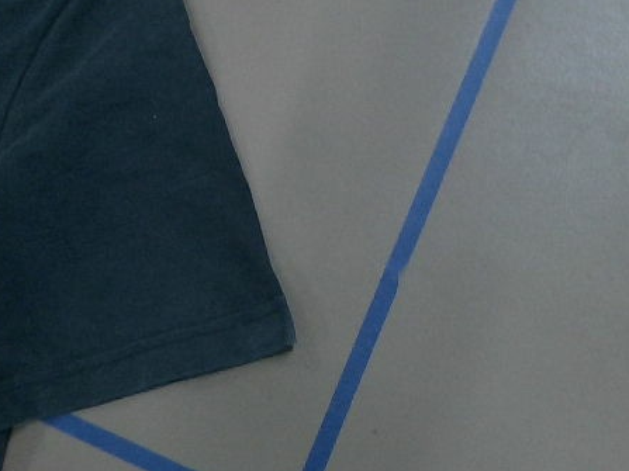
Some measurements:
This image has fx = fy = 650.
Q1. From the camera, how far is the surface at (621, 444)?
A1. 0.296 m.

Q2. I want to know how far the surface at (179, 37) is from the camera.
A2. 0.358 m.

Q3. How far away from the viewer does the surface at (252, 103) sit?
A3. 0.351 m.

